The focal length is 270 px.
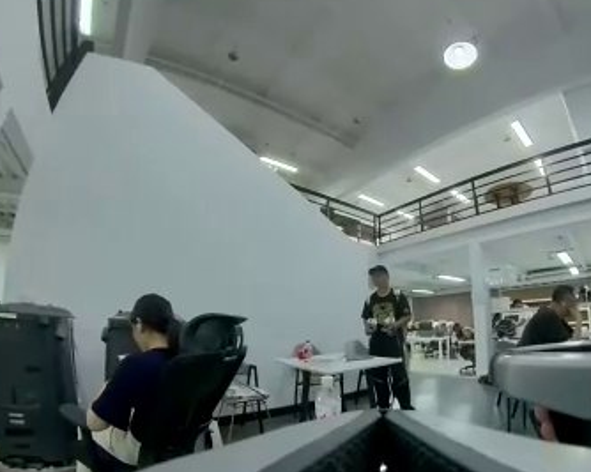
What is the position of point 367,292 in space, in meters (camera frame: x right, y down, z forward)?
(1.022, 0.817, 3.715)

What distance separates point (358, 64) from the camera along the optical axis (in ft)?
15.958

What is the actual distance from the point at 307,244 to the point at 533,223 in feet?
10.956

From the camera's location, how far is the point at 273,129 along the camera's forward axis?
6.968m

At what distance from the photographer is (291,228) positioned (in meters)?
3.256

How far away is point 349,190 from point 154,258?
19.260ft

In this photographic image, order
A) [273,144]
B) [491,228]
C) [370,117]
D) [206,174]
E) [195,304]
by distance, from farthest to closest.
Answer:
1. [273,144]
2. [370,117]
3. [491,228]
4. [206,174]
5. [195,304]

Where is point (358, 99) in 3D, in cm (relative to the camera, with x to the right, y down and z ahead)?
(125.4, -308.2, 569.3)

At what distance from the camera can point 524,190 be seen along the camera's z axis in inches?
140.98

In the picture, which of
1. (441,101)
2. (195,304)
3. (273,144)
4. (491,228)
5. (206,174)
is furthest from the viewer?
(273,144)

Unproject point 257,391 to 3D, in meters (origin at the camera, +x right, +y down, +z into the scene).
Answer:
(-0.324, 1.102, 1.771)

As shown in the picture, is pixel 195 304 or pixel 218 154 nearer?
pixel 195 304

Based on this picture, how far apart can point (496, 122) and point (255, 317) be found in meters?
6.223

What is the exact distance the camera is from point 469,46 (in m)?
2.971

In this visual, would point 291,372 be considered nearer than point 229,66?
Yes

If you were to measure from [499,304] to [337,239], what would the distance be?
113.53 inches

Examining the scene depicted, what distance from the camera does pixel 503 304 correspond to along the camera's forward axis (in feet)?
10.930

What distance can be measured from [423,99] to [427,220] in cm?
264.9

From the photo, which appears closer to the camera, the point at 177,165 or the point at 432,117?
the point at 177,165

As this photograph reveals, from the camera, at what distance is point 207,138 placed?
2.958 meters

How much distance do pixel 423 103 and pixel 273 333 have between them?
5.436 meters

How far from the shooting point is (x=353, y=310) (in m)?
3.467

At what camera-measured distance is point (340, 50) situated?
4.663 m
